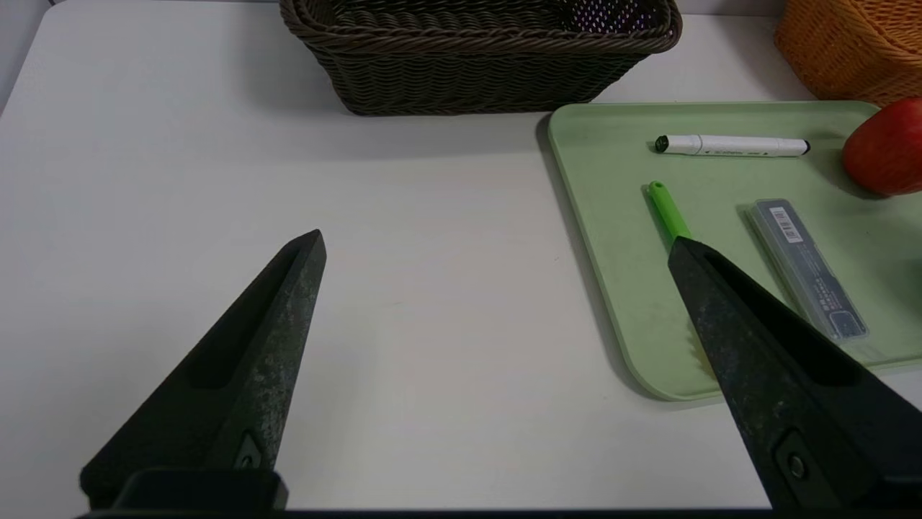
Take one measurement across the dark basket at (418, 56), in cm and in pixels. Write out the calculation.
Actual size ~ 24.0 cm
Opposite edges: (317, 57), (643, 57)
Apparent size = 643 - 317 = 326 px
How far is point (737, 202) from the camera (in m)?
0.40
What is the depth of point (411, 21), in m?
0.46
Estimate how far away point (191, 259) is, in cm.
31.2
